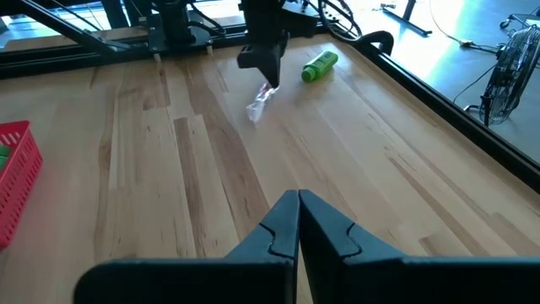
Of the green bottle at (319, 65) and the spot at pixel (507, 15), the one farther from the camera is the spot at pixel (507, 15).
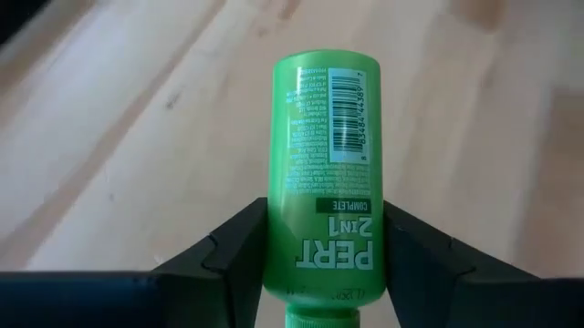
Of the bottle at (326, 164) and the spot at pixel (219, 169), the one farther from the camera is the spot at pixel (219, 169).
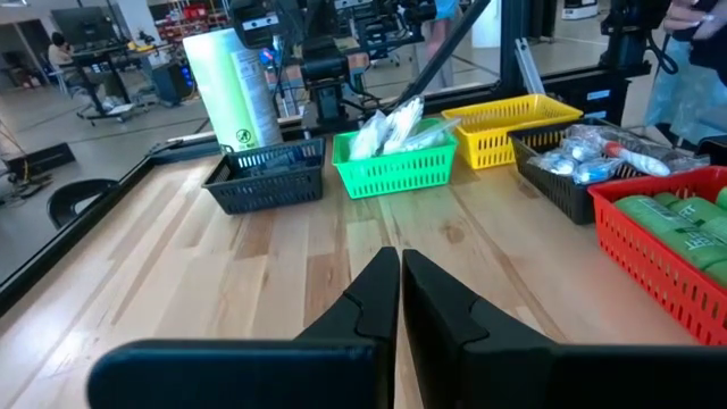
Of the spot at pixel (25, 39) and the black basket at (556, 186), the one farther from the camera is the spot at pixel (25, 39).
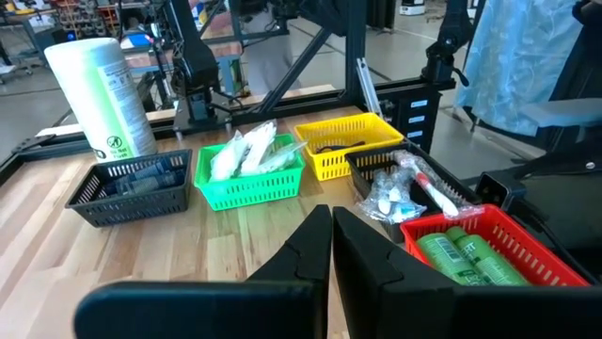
Of the spot at pixel (510, 32) and the spot at pixel (191, 108), the one farther from the camera is the spot at pixel (510, 32).
